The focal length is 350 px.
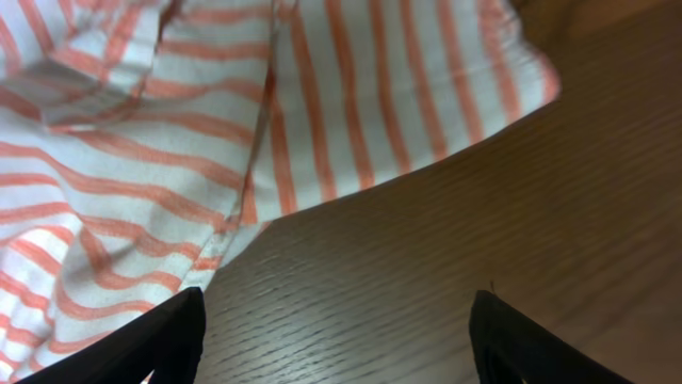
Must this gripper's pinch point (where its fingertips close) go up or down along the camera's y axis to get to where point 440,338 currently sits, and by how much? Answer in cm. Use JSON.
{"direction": "down", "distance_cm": 5.1}

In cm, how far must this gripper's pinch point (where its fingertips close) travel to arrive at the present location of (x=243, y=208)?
9.7

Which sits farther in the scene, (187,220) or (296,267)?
(296,267)

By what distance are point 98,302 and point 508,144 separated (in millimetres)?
228

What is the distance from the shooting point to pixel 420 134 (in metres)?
0.19

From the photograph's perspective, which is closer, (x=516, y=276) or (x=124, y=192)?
(x=124, y=192)

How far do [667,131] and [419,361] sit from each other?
193 millimetres

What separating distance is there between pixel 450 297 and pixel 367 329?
2.03 inches

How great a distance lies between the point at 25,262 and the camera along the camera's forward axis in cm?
18.1

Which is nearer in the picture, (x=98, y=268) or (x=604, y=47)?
(x=98, y=268)

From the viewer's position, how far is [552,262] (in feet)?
0.65

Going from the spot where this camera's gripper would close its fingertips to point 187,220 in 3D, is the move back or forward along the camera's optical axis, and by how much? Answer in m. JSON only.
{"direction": "forward", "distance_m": 0.068}

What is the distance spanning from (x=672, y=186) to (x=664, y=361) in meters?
0.10

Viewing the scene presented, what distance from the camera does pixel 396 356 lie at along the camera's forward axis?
0.20 m

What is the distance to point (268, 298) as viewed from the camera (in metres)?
0.20

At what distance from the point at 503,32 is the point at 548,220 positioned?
10.8cm

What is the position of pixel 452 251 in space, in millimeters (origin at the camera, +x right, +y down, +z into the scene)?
(66, 35, 198)

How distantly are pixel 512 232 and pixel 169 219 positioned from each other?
7.19 inches

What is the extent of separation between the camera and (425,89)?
0.19 m

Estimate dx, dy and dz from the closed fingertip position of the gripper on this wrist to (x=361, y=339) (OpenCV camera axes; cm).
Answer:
(1.4, 5.2, 10.6)

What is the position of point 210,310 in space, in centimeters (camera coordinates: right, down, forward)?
(-7.5, 7.0, 20.2)

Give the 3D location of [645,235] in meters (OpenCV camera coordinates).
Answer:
(0.176, 0.026, 0.196)

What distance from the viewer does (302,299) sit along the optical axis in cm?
20.0

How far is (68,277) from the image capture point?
6.34 inches

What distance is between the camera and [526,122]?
0.644 feet
